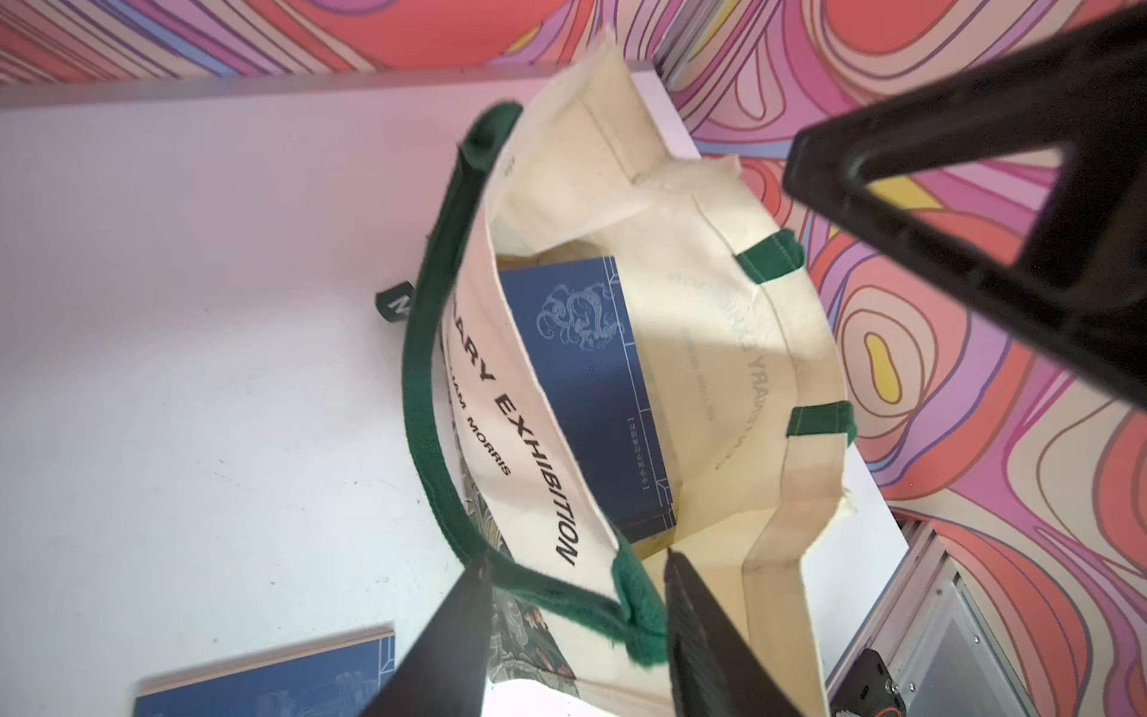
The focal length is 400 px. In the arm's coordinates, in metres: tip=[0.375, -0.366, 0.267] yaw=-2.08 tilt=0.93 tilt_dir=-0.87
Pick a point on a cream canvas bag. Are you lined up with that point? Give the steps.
Cream canvas bag: at (575, 165)
Spot straight below the gripper: (436, 539)
Error right in the picture ≈ 0.032 m
Error up in the picture ≈ 0.191 m
Picture right, in the arm's axes = (cos(yaw), sin(yaw)) = (cos(-2.08), sin(-2.08)) = (-0.487, -0.873)
Picture up, in the arm's axes = (-sin(yaw), cos(yaw)) = (0.873, -0.487)
Move = error right · picture right + error up · picture up = 0.032 · (-0.487, -0.873) + 0.191 · (0.873, -0.487) = (0.151, -0.121) m
New position = tip + move = (0.375, -0.366) + (0.151, -0.121) = (0.526, -0.487) m
Distance to move = √(0.151² + (-0.121)²) = 0.193 m
Lined up (within 0.02 m)? 0.193 ≥ 0.02, so no
